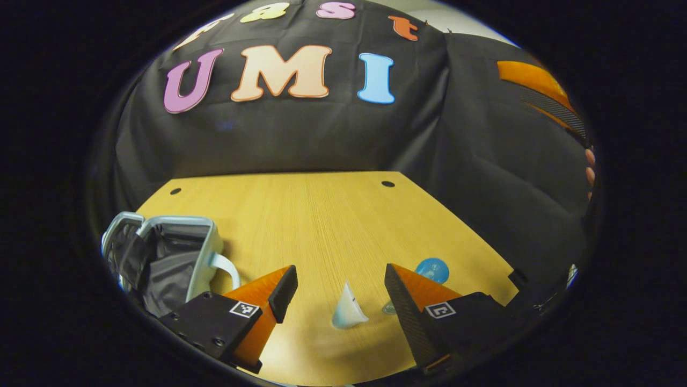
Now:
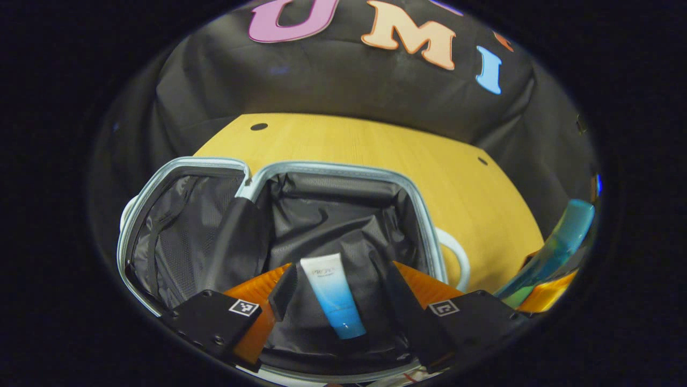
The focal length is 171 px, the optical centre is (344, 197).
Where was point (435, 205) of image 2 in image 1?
[271, 242]
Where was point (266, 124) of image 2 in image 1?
[180, 189]
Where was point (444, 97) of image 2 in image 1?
[322, 130]
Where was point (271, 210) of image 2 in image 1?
[157, 247]
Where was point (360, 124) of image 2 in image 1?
[247, 179]
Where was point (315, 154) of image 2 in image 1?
[197, 210]
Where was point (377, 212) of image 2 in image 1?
hidden
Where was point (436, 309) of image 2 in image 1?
on the gripper
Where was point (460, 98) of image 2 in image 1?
[342, 125]
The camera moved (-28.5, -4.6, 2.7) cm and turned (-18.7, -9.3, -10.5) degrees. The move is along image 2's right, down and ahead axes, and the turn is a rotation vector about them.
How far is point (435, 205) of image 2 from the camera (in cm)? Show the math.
In image 1: (271, 242)
Lens distortion: too large to triangulate
Depth ≈ 31.7 cm
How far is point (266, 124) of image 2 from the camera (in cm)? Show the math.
In image 1: (180, 189)
Lens distortion: too large to triangulate
Depth ≈ 46.0 cm
